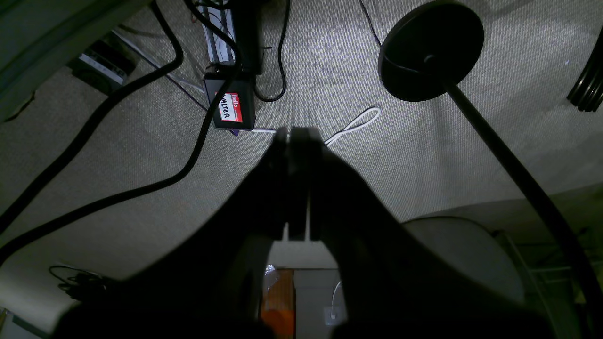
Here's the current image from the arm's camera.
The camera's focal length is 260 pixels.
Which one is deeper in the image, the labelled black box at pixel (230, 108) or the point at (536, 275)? the point at (536, 275)
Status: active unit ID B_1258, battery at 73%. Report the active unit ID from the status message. The active unit ID is B_1258.
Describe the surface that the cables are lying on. A grey, speckled flat surface
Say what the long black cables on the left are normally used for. Carrying power or signals
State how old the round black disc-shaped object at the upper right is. I can't tell its age from the photo.
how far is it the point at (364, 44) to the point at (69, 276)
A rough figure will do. 200 centimetres
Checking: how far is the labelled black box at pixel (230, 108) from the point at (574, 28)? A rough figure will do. 79 centimetres
